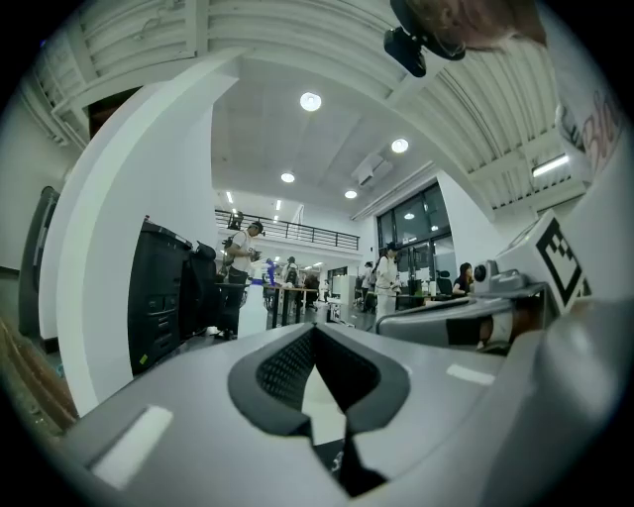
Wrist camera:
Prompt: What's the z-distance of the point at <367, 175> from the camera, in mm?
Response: Its depth is about 4721 mm.

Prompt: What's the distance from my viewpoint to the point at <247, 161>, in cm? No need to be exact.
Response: It's 495 cm away.

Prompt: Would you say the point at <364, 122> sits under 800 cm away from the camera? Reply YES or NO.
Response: YES

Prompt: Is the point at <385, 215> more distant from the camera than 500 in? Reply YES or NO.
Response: NO

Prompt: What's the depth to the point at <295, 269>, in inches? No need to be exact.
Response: Depth: 139 in.

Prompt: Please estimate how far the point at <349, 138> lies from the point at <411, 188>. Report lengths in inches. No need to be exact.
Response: Best guess: 110 in.

